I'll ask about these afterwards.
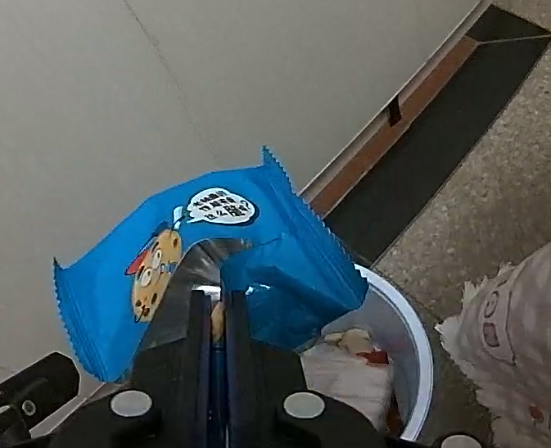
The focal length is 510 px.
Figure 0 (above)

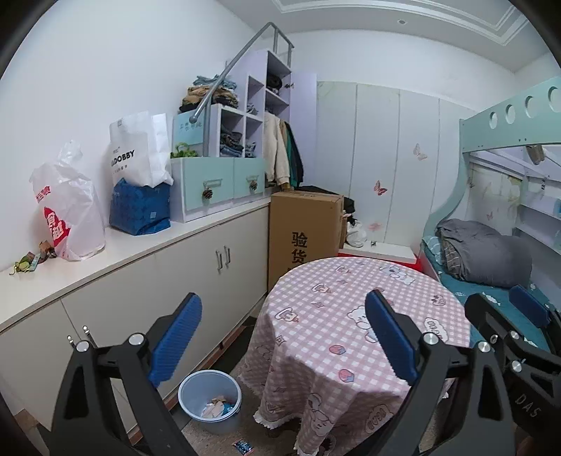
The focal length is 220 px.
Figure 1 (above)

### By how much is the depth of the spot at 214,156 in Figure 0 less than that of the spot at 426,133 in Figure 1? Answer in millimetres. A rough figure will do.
862 millimeters

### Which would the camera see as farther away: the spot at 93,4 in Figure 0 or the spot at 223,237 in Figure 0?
the spot at 93,4 in Figure 0

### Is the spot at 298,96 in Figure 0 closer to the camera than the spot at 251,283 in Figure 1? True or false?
true

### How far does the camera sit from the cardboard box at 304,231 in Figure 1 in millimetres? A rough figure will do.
1371 millimeters

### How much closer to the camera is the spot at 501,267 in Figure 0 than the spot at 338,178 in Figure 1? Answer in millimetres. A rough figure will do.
1166 millimeters

